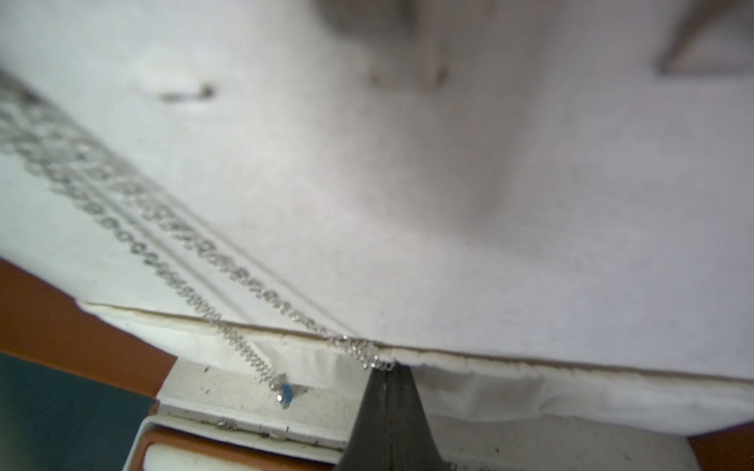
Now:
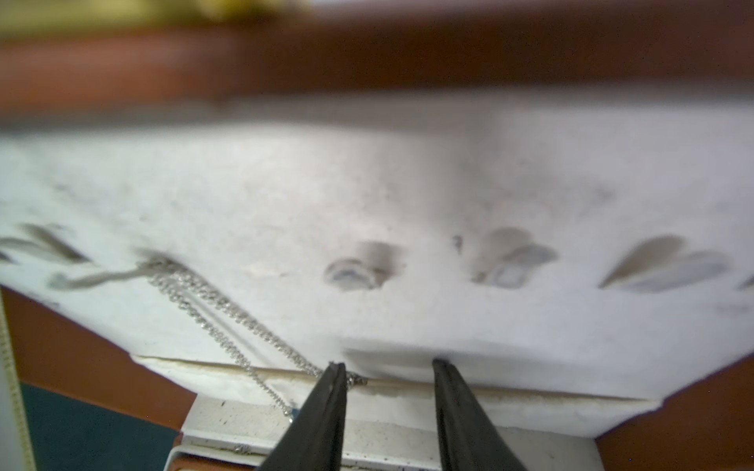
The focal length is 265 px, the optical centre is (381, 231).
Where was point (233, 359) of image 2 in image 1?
[203, 298]
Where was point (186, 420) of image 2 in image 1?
[163, 387]
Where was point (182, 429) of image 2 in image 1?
[157, 396]
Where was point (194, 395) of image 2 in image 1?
[174, 358]
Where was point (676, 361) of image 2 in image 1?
out of view
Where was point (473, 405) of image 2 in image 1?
on the gripper
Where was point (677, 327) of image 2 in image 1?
out of view
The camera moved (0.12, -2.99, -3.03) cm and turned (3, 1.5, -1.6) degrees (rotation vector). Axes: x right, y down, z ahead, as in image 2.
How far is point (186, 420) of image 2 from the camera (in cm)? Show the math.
Same point in image 1: (163, 387)
Lens distortion: small, but non-square pixels can throw off triangulation
Depth by eye ≈ 16.0 cm
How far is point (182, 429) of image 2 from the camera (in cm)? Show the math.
Same point in image 1: (157, 396)
Lens distortion: small, but non-square pixels can throw off triangulation
Depth by eye ≈ 15.8 cm
